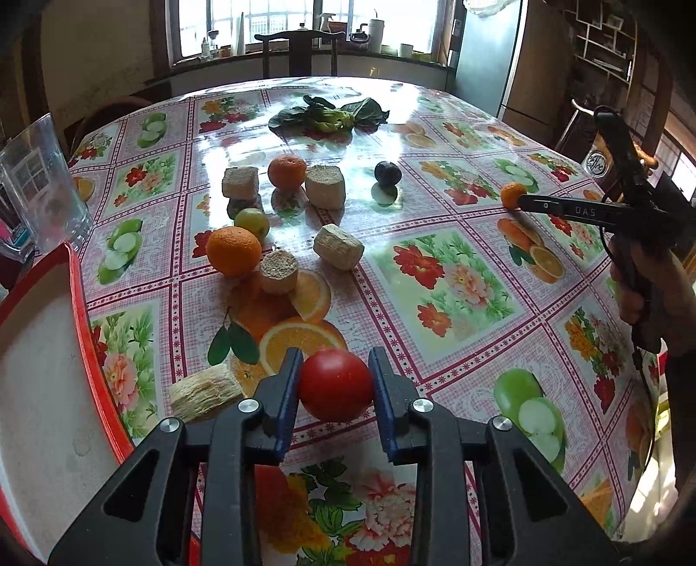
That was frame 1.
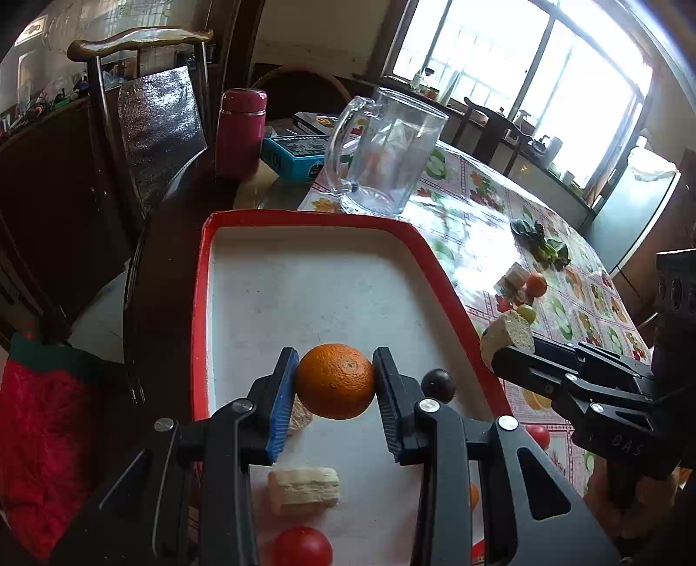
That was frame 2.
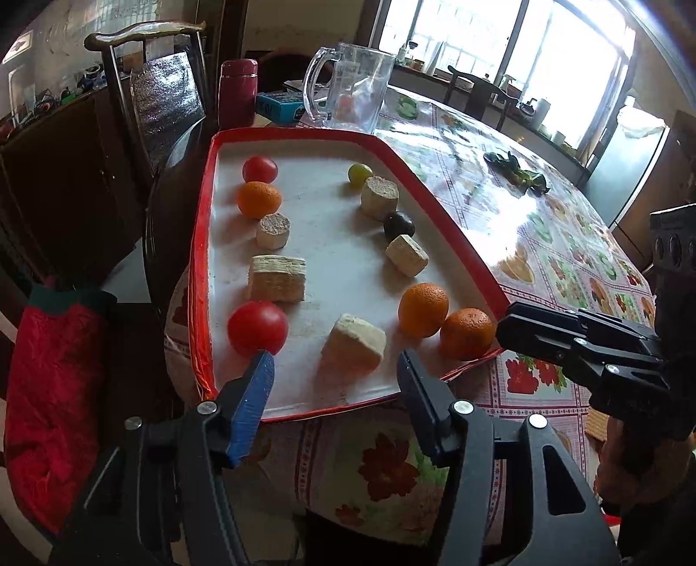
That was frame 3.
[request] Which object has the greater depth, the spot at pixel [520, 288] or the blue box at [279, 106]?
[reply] The blue box at [279, 106].
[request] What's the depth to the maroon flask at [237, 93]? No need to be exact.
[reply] 346 mm.
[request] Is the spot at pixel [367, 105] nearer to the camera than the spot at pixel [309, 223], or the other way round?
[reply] The spot at pixel [309, 223].
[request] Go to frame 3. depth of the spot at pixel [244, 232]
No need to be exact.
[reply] 201 mm.
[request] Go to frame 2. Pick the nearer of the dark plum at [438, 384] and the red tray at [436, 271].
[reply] The dark plum.
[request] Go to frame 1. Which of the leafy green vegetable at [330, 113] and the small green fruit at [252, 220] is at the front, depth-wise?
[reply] The small green fruit.
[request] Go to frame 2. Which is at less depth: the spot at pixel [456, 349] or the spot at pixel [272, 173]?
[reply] The spot at pixel [456, 349].
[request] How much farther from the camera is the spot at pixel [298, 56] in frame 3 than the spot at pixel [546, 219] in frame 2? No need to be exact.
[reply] 762 mm.
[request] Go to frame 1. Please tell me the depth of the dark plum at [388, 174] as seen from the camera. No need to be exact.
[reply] 240 mm.
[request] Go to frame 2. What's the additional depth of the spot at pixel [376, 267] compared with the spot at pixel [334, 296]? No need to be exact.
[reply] 36 mm.
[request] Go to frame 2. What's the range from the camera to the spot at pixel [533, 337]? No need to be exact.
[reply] 139 mm.
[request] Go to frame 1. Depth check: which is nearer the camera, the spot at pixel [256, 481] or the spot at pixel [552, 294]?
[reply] The spot at pixel [256, 481].
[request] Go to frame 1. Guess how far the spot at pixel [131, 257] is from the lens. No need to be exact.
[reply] 179 mm.
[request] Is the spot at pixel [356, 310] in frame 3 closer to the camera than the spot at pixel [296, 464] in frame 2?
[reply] No.
